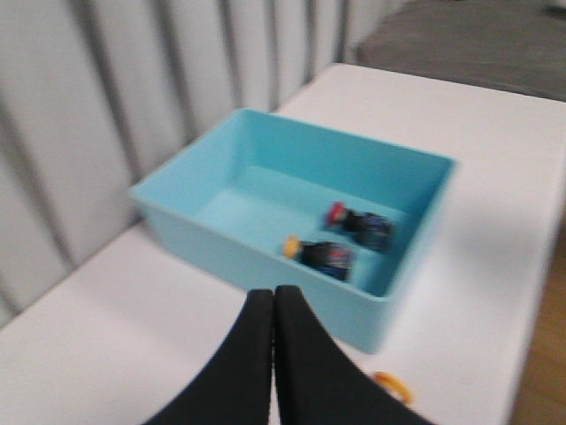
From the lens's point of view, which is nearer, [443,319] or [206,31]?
[443,319]

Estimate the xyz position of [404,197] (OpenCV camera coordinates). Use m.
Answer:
(0.155, 0.005, 0.555)

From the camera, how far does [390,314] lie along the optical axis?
1.326 ft

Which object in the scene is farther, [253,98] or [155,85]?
[253,98]

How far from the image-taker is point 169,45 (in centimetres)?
51.2

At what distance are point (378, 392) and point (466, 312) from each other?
44.0 centimetres

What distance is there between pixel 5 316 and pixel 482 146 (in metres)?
0.663

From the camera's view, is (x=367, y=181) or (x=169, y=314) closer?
(x=169, y=314)

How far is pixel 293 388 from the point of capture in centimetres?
6.8

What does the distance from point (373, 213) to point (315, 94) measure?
35.5 cm

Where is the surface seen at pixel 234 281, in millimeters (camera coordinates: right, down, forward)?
(-54, 98, 483)

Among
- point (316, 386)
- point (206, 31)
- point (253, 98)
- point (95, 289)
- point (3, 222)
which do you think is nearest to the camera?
point (316, 386)

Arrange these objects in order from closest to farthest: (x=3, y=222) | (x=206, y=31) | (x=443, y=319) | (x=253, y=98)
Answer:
(x=3, y=222) < (x=443, y=319) < (x=206, y=31) < (x=253, y=98)

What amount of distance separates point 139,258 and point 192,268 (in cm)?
7.0

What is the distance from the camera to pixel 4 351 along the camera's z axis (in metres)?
0.444

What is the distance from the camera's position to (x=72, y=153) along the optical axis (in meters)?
0.450

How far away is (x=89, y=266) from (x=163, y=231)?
0.353 ft

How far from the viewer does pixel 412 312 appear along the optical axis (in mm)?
459

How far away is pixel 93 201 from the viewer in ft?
1.636

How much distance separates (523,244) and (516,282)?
0.194 feet

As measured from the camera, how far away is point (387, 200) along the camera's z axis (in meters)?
0.571

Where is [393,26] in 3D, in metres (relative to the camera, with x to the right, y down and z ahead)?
(0.247, -0.375, 0.983)

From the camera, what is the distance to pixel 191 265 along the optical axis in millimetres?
518
